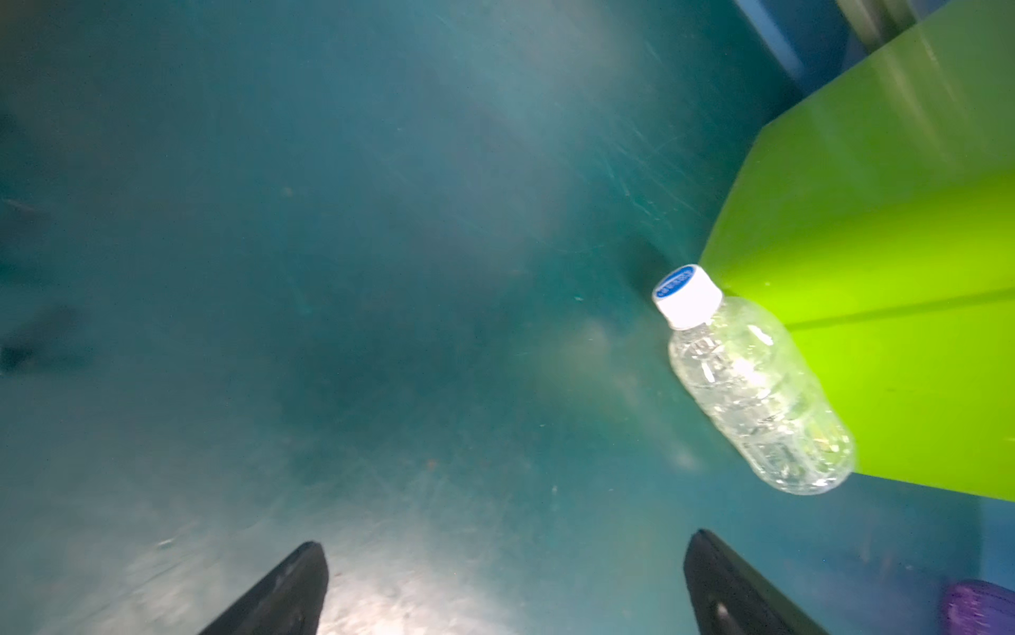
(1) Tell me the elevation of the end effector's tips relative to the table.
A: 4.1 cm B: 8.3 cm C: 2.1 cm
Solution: B
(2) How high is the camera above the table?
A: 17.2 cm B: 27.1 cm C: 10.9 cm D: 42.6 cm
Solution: A
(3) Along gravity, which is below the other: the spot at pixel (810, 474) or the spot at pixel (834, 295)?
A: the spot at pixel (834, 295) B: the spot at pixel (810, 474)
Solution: B
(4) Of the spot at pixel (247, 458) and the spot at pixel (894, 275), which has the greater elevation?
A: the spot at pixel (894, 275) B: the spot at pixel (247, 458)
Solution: A
